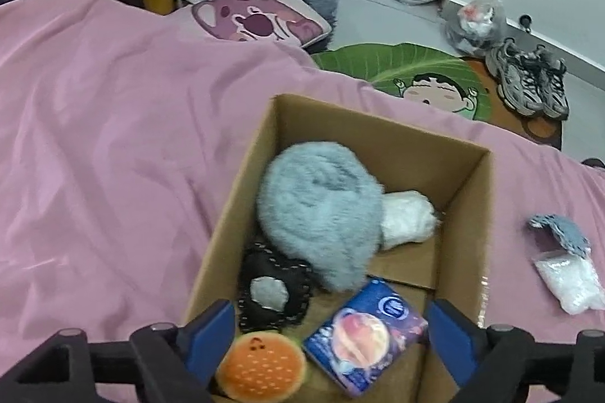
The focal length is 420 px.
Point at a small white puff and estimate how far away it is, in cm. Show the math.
Pixel: (407, 218)
Opposite edges: (405, 191), (411, 242)
Span in the image = √((411 - 405)² + (242 - 191)²) = 51 px
Actual span ≈ 3.8 cm
Depth = focal length × actual span / span in the image = 420 × 3.8 / 51 = 31.3 cm
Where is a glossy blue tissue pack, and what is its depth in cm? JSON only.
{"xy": [365, 353], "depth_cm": 25.5}
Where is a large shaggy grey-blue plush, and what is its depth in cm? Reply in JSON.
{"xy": [317, 212], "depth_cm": 25.5}
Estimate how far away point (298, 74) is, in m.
0.39
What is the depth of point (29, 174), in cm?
29.2
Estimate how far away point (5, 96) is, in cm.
31.4
